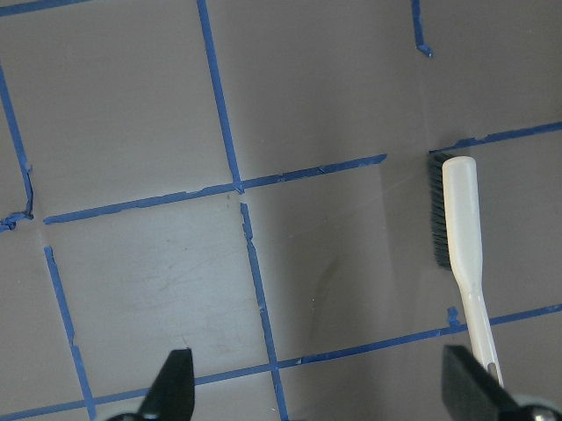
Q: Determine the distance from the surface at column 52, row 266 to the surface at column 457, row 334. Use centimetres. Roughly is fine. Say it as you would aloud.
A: Fifty-two centimetres.
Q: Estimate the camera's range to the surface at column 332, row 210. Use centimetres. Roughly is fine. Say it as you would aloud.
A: Fifty centimetres.
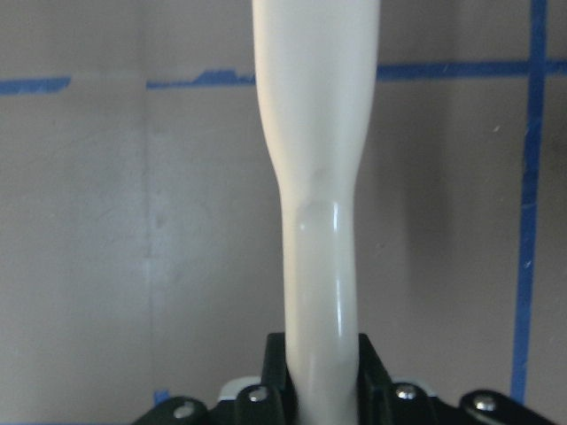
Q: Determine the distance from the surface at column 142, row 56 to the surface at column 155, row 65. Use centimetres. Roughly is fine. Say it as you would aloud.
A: One centimetre.
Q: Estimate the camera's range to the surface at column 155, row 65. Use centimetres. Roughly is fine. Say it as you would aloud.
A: Twenty-seven centimetres.
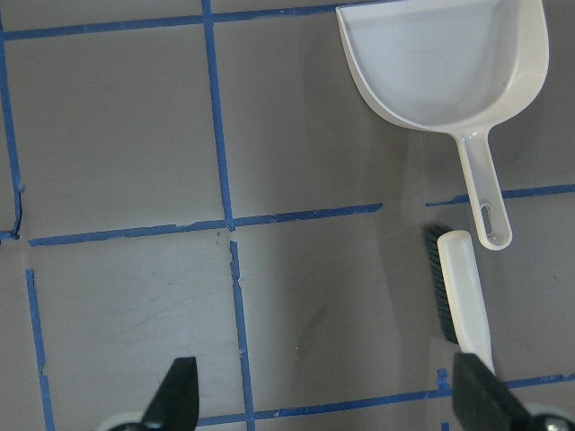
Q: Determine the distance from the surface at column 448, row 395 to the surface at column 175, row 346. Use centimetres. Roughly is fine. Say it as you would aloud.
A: Thirty-four centimetres.
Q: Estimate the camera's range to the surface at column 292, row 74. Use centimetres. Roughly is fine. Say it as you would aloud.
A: Forty-nine centimetres.
